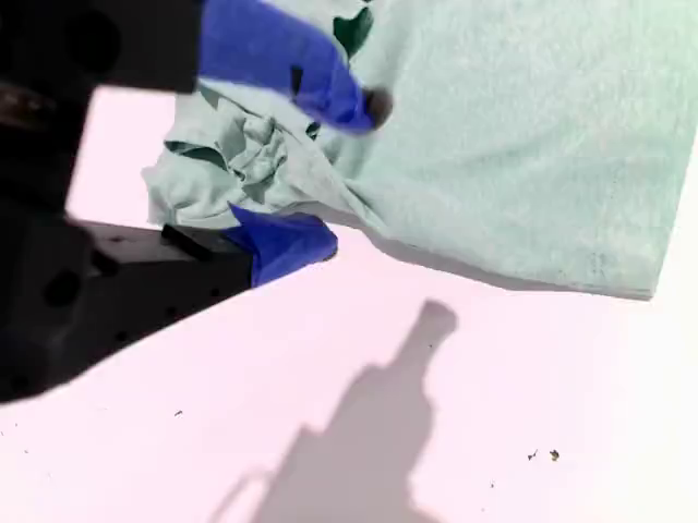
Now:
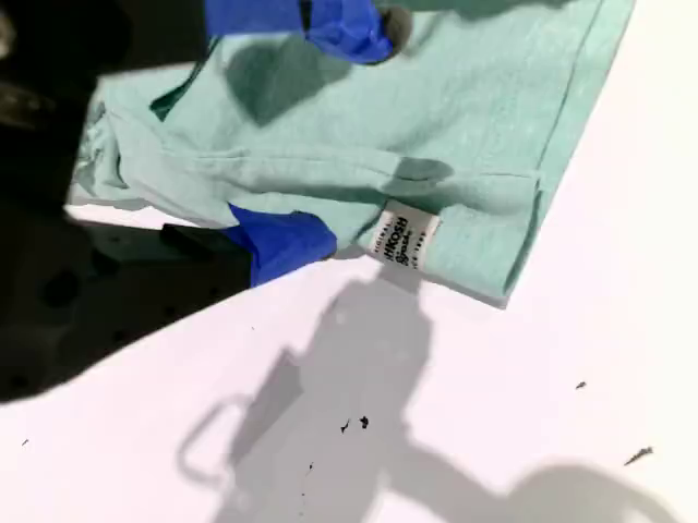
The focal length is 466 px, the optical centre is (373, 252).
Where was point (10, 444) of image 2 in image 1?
[158, 411]
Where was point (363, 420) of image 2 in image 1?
[557, 452]
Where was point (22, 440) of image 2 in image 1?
[172, 410]
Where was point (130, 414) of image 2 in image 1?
[292, 402]
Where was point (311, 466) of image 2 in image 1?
[494, 487]
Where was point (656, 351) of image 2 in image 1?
out of view
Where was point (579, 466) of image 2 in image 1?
out of view
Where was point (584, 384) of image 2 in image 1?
out of view
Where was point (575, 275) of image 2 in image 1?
out of view
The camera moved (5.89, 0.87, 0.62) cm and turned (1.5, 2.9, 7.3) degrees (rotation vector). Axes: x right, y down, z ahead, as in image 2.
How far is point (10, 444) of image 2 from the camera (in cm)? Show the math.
Same point in image 1: (158, 411)
Lens distortion: too large to triangulate
Depth by eye ≈ 21.3 cm
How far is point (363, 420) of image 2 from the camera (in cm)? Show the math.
Same point in image 1: (557, 452)
Lens distortion: too large to triangulate
Depth by eye ≈ 13.9 cm
